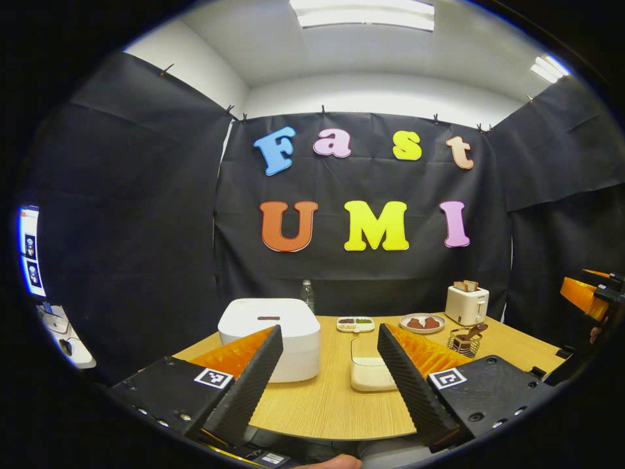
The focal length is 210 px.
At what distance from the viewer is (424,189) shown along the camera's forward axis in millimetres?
1025

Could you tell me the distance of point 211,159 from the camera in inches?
41.42

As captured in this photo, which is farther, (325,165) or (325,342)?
(325,165)

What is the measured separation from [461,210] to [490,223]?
0.228 metres

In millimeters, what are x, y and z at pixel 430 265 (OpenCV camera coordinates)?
(615, 186, 959)

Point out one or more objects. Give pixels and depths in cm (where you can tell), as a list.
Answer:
- white rice cooker (297, 344): 37.7 cm
- cream toaster (467, 305): 59.7 cm
- pale wood-grain table (326, 407)

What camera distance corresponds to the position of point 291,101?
1325 mm

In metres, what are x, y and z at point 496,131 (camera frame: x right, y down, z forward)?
(1.235, -0.844, 0.831)

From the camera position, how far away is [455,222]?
0.953 meters

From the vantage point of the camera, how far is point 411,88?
1.264m

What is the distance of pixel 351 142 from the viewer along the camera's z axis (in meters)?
1.140

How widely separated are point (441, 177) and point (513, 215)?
55.1 cm

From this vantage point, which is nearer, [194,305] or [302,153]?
[194,305]

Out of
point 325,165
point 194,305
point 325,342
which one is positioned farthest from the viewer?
point 325,165

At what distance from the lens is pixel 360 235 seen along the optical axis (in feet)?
3.503

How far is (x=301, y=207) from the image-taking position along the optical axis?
112.7 cm

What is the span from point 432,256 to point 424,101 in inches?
57.91

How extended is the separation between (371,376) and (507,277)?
1.166m
